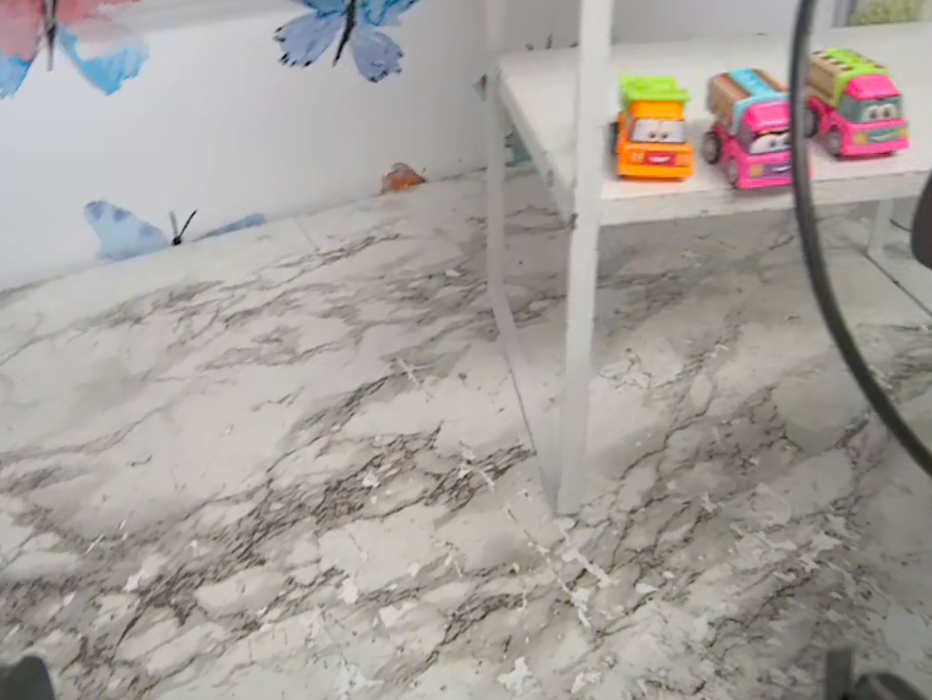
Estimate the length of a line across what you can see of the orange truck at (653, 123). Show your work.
True span: about 3.9 cm
Edge pixels: (653, 77), (653, 179)
Span in the image = 179 - 77 = 102 px
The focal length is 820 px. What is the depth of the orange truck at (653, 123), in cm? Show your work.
Distance = focal length * true span / span in the image = 820 * 3.9 / 102 = 31.4 cm
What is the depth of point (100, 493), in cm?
42.3
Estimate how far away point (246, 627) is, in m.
0.356
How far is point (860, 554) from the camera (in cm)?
37.4
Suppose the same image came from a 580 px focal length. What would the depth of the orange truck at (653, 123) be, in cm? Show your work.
Distance = focal length * true span / span in the image = 580 * 3.9 / 102 = 22.2 cm
